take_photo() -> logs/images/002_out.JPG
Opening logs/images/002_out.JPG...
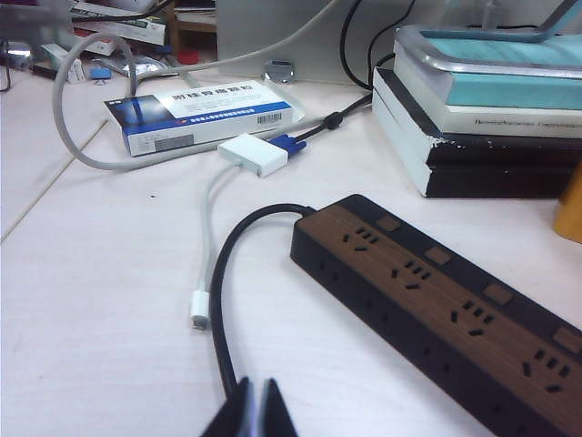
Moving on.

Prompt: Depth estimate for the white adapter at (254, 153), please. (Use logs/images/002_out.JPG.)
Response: 0.405 m, roughly.

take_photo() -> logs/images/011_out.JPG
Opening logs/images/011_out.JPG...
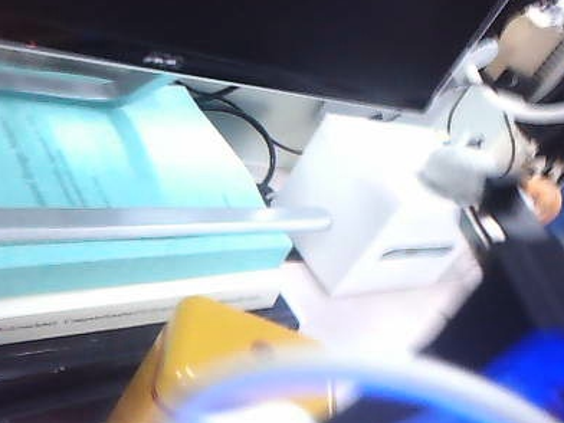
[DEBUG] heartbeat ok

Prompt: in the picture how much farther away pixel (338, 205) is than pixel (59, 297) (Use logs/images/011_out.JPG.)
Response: 0.240 m behind.

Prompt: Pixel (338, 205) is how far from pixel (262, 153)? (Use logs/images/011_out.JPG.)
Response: approx 0.125 m

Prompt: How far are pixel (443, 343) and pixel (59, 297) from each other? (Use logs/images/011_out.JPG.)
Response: It's about 0.264 m.

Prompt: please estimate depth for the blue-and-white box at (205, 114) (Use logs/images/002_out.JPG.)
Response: About 0.451 m from the camera.

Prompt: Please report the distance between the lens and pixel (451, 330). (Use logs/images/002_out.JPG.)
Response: 0.231 m from the camera.

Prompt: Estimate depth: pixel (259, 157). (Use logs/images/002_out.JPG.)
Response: Somewhere near 0.401 m.

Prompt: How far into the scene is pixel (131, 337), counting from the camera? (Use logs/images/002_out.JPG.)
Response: Close to 0.248 m.

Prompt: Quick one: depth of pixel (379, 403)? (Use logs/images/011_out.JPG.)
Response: Pixel (379, 403) sits about 0.130 m away.

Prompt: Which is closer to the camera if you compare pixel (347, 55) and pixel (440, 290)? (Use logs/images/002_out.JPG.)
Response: Pixel (440, 290).

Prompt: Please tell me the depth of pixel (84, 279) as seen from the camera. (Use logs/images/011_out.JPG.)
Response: Depth: 0.358 m.

